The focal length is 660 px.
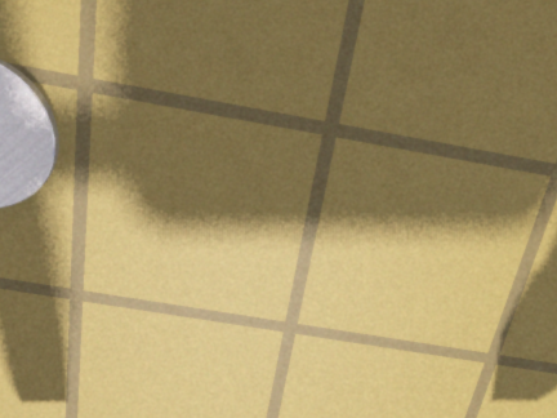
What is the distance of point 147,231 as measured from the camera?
0.346ft

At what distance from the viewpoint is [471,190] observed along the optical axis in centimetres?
9.9

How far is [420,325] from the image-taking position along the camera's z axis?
0.110 metres

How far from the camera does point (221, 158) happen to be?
0.326ft

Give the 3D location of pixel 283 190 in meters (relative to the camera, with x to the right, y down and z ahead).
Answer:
(0.001, -0.003, 0.101)

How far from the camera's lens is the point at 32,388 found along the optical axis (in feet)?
0.392

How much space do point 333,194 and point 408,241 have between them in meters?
0.015

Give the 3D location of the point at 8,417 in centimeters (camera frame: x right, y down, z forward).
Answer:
(-4.8, 3.7, 12.3)

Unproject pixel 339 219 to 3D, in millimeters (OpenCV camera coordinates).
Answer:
(10, 2, 103)

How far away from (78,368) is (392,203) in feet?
0.202

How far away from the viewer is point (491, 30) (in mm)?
89

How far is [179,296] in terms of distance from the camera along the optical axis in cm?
11.0

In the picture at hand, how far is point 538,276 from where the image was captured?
10.5 cm

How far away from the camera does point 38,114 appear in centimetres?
9.6

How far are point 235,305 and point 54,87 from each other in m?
0.043
